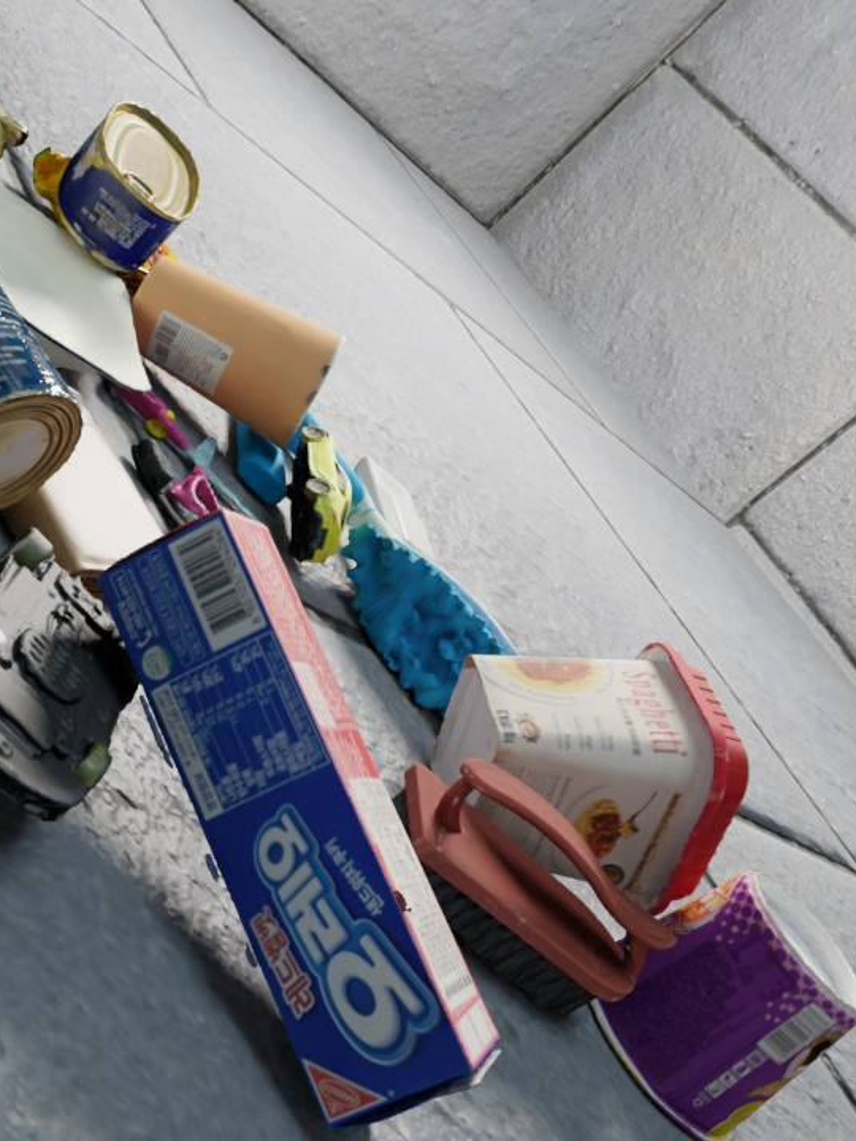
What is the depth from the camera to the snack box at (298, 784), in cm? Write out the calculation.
Opposite edges: (169, 533), (424, 1101)
Actual span across the line of sight ≈ 21.7 cm
Apparent span = √((424 − 169)² + (1101 − 533)²) = 623 px
Focal length ≈ 1450 px
Distance from the camera = focal length × actual span / apparent span = 1450 × 21.7 / 623 = 50.5 cm
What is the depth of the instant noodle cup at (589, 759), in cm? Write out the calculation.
Opposite edges: (429, 765), (749, 765)
Actual span across the line of sight ≈ 16.3 cm
Apparent span = 749 − 429 = 320 px
Distance from the camera = focal length × actual span / apparent span = 1450 × 16.3 / 320 = 73.9 cm
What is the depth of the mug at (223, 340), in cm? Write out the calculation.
Opposite edges: (131, 296), (319, 390)
Actual span across the line of sight ≈ 12.7 cm
Apparent span = √((319 − 131)² + (390 − 296)²) = 210 px
Distance from the camera = focal length × actual span / apparent span = 1450 × 12.7 / 210 = 87.7 cm
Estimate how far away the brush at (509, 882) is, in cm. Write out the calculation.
Opposite edges: (407, 769), (622, 997)
Actual span across the line of sight ≈ 14.2 cm
Apparent span = √((622 − 407)² + (997 − 769)²) = 313 px
Distance from the camera = focal length × actual span / apparent span = 1450 × 14.2 / 313 = 65.8 cm
